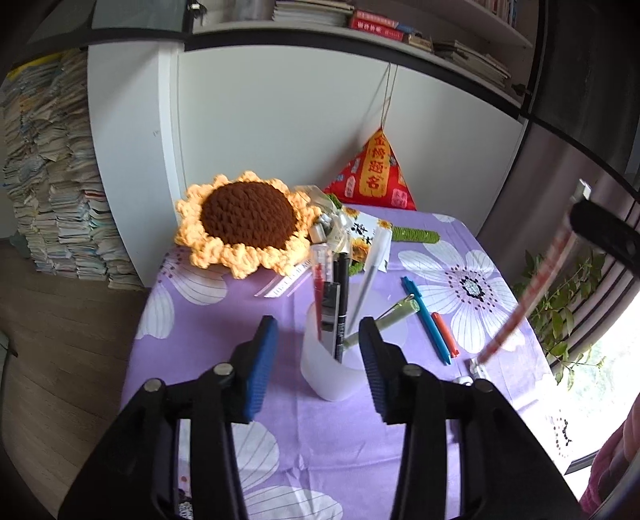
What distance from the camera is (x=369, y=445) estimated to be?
0.590 feet

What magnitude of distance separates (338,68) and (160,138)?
1.457 feet

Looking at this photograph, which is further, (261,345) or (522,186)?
(522,186)

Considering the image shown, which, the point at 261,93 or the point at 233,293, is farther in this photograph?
the point at 261,93

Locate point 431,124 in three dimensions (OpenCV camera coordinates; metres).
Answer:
(0.301, -0.376, 0.551)

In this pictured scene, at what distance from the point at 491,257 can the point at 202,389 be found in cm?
107.9

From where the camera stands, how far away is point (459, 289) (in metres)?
0.350

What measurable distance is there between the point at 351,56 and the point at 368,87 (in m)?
0.092

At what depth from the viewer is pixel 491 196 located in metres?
0.743

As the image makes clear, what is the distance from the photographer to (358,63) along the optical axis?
0.430 metres

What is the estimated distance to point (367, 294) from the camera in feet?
0.635

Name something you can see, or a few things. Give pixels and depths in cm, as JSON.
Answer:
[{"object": "purple floral tablecloth", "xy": [320, 432], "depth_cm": 18.6}, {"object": "red triangular pouch", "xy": [372, 176], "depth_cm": 51.4}, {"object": "pale green pen", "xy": [394, 314], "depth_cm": 17.5}, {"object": "white translucent pen cup", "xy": [332, 368], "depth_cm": 15.7}, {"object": "blue pen", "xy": [426, 320], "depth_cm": 29.2}, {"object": "red pen", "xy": [319, 288], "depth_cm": 16.9}]

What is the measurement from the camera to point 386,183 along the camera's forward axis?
509mm

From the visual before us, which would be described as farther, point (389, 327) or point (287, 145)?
point (287, 145)

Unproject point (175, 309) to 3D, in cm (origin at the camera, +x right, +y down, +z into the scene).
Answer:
(-17.6, 5.8, 25.5)

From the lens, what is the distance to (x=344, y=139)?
56.9 centimetres

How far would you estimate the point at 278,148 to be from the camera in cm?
56.7

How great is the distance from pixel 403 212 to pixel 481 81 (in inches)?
20.77
